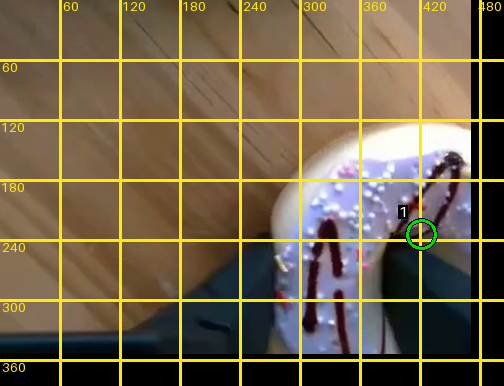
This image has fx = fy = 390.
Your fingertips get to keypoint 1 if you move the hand 0.020 m to the right, 0.011 m up and 0.013 m back.
